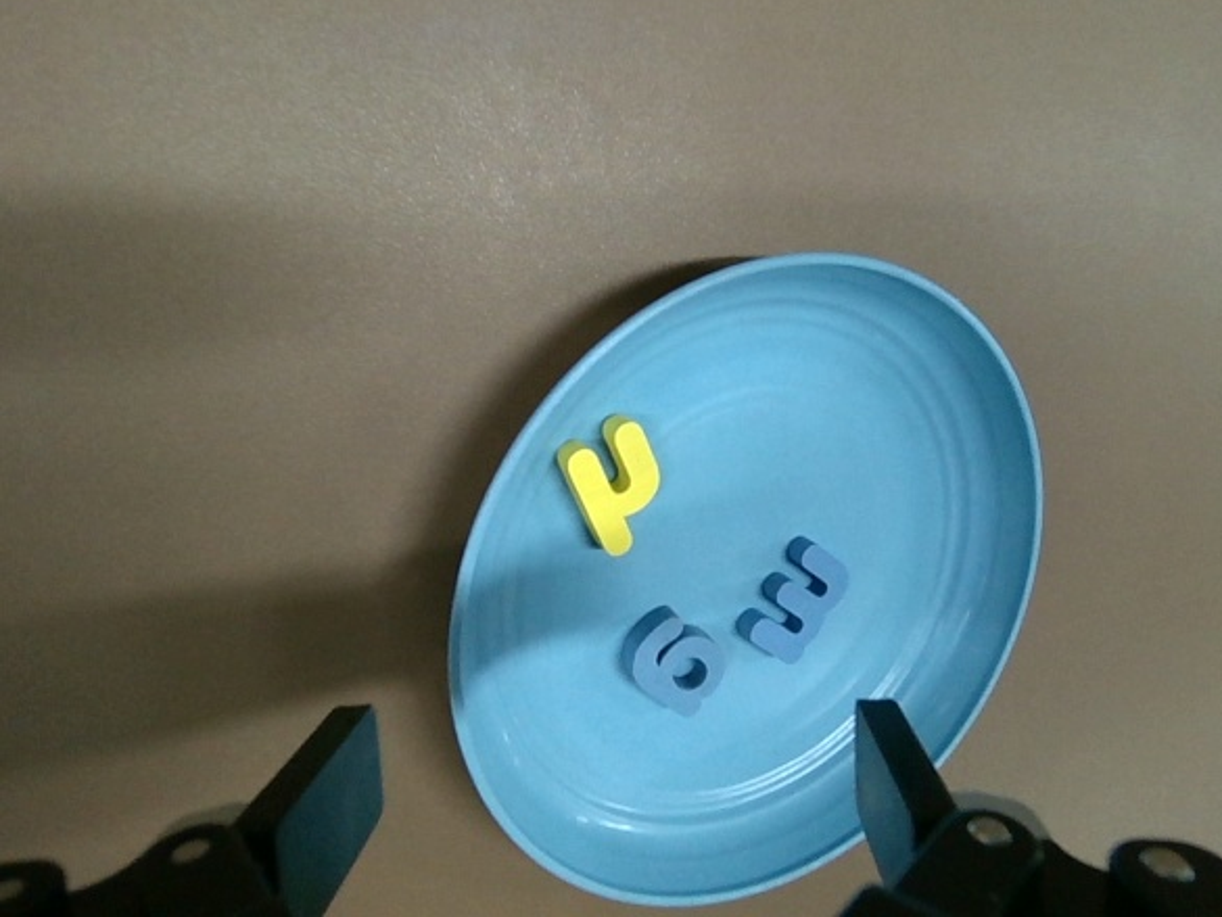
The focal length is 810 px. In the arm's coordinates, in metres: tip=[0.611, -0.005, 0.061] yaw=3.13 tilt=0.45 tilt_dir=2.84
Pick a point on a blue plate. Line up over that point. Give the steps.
Blue plate: at (819, 395)
Where the gripper would land: (535, 592)
Error right in the picture ≈ 0.092 m
Error up in the picture ≈ 0.044 m
Picture right, in the arm's axes = (cos(yaw), sin(yaw)) = (cos(3.13), sin(3.13)) = (-1.000, 0.012)
Picture up, in the arm's axes = (-sin(yaw), cos(yaw)) = (-0.012, -1.000)
Move = error right * picture right + error up * picture up = 0.092 * (-1.000, 0.012) + 0.044 * (-0.012, -1.000) = (-0.093, -0.043) m
Goal = tip + move = (0.611, -0.005) + (-0.093, -0.043) = (0.518, -0.048) m
Length of the move = sqrt((-0.093)^2 + (-0.043)^2) = 0.102 m
Lined up before moving (within 0.02 m)? 0.102 >= 0.02, so no
